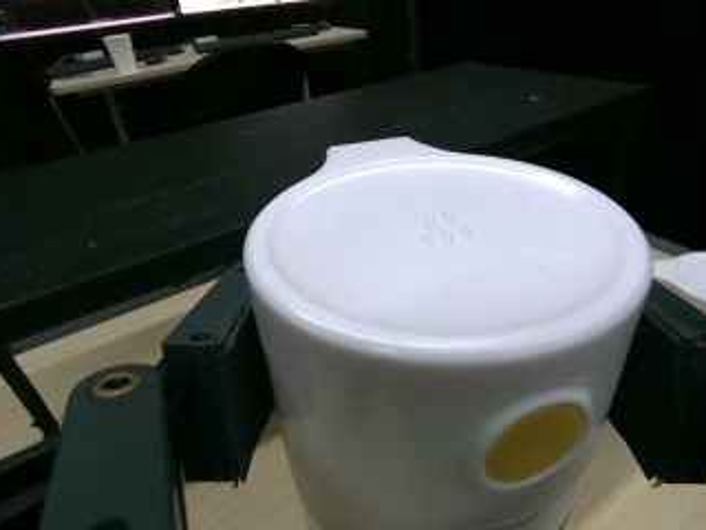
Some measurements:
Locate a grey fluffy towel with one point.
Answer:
No grey fluffy towel in view, so I can't say.
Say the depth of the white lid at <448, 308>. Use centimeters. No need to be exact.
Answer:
6 cm
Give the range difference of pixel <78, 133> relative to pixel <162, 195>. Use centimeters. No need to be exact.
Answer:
161 cm
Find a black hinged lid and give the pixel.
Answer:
I can't find the black hinged lid in this picture.
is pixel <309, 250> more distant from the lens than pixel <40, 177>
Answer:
nope
